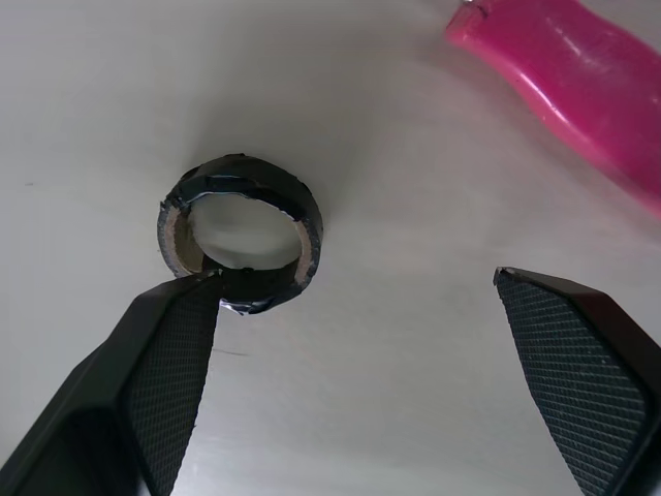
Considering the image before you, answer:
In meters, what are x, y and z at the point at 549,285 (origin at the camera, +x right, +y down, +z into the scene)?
(0.044, 0.007, 0.081)

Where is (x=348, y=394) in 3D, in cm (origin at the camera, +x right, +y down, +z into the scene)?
(0.7, 5.0, 14.2)

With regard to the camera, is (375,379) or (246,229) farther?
(375,379)

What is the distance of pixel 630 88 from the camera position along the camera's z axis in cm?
7.7

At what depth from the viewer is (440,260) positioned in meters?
0.111

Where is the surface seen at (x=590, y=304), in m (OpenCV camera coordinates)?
(0.046, 0.009, 0.071)

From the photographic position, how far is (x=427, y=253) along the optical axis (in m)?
0.110

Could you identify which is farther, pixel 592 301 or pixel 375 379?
pixel 375 379

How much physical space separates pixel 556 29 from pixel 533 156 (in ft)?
0.095

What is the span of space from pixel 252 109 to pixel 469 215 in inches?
2.36

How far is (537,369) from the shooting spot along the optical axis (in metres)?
0.084

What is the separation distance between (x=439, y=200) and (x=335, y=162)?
28 millimetres

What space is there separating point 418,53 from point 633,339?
0.219ft

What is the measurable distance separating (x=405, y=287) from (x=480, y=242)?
0.024 m

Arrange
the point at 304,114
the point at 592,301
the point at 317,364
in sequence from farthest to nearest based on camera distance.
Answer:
the point at 317,364, the point at 304,114, the point at 592,301

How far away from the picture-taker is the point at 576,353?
70 mm

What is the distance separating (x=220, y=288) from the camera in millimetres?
95

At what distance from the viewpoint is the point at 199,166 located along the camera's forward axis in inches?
3.70

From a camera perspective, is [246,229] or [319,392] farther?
[319,392]

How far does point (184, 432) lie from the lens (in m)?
0.076

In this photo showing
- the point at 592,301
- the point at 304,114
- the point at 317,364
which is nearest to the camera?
the point at 592,301

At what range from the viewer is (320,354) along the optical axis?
0.434ft
